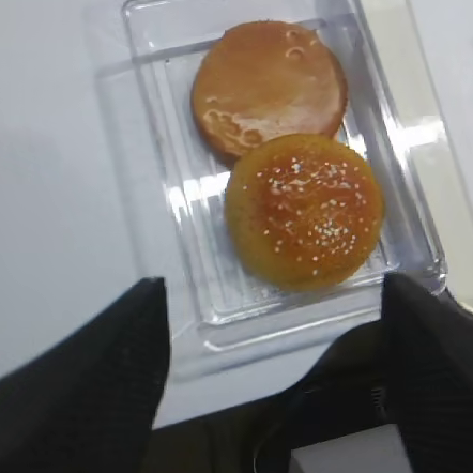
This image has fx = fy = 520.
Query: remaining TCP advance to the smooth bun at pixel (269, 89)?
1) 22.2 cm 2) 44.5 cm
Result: 1
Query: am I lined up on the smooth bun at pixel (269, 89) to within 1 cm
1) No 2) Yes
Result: 1
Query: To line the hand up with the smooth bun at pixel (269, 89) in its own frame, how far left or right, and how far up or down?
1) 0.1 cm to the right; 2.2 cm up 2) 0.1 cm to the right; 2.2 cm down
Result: 1
